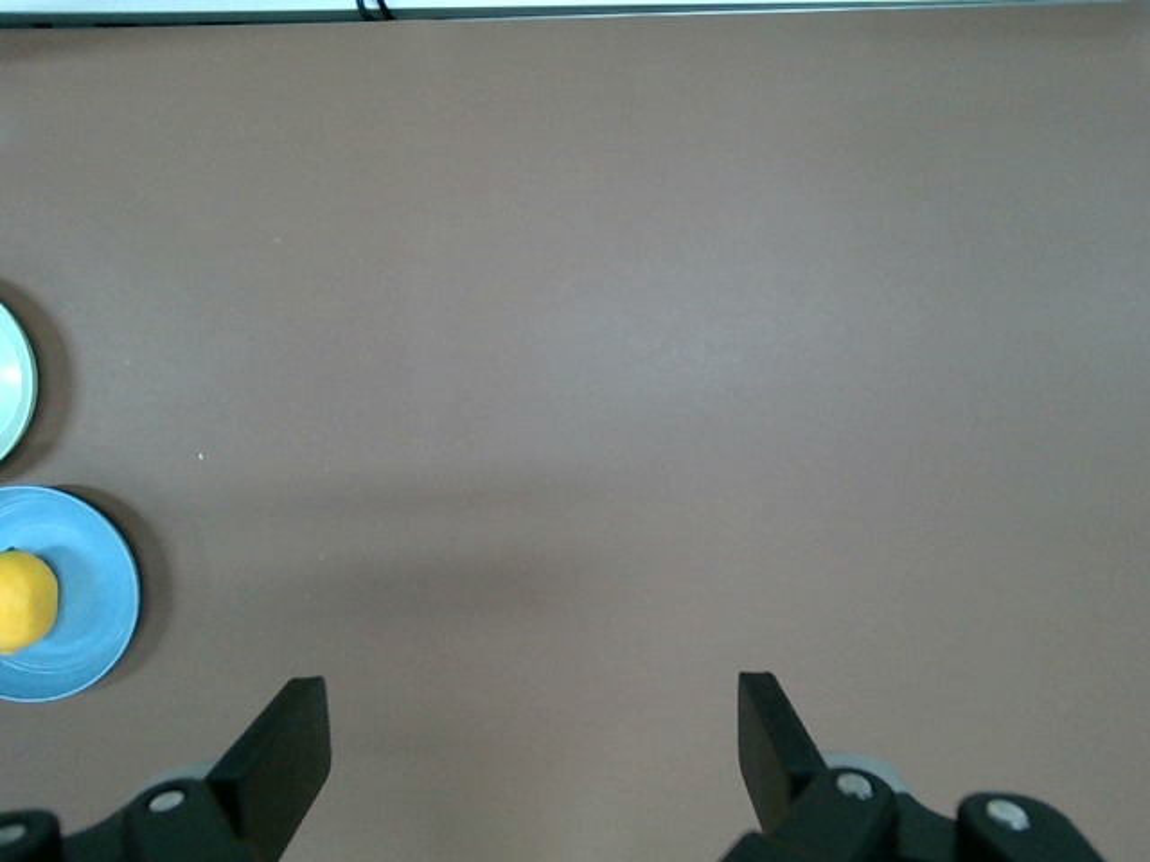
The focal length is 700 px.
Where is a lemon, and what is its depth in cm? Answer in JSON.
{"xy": [22, 602], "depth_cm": 59.1}
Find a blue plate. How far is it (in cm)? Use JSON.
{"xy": [96, 613], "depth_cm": 63.9}
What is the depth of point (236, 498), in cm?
64.1
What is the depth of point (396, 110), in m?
0.619
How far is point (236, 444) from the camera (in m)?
0.638
